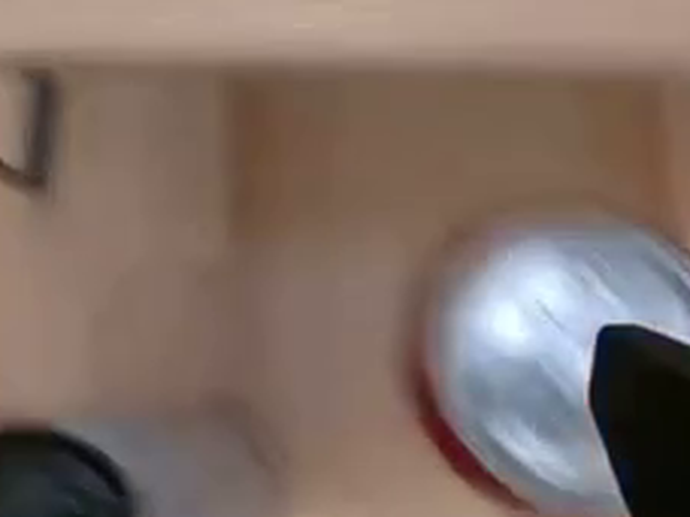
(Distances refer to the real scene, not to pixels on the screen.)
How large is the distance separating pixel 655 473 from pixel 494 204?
0.222 meters

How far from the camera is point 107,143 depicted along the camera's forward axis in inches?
12.97

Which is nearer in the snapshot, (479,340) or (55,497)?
(55,497)

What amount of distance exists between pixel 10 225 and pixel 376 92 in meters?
0.133

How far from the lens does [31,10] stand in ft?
0.615

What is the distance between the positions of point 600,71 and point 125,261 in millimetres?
186

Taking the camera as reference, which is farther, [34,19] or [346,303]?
[346,303]

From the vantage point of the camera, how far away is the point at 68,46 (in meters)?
0.189

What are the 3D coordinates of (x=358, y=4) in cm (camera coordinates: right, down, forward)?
(0.2, -4.8, 18.5)

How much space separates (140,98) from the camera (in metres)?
0.330

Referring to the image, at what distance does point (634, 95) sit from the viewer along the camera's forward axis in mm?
322

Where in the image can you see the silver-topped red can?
(570, 355)

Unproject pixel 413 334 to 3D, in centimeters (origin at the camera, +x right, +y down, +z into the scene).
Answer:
(2.0, 2.3, 31.7)

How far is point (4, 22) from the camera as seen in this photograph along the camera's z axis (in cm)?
18.7

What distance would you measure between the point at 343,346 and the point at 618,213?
94 mm

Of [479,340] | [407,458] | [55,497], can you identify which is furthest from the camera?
[407,458]

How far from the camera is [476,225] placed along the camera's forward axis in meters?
0.320

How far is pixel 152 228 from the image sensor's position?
325mm
